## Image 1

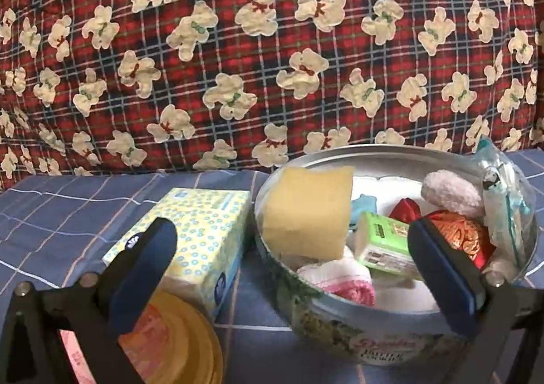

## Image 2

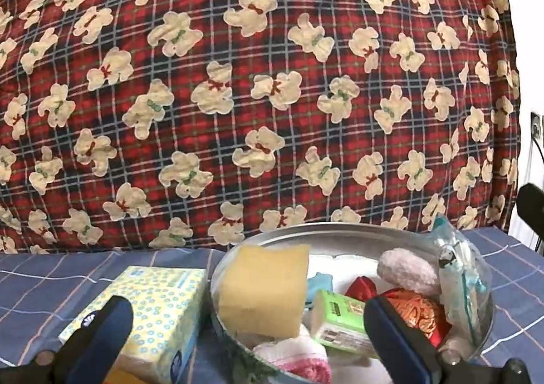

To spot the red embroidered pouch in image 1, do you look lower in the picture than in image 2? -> no
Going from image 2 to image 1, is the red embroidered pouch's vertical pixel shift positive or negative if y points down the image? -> negative
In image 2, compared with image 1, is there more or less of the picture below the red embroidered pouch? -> less
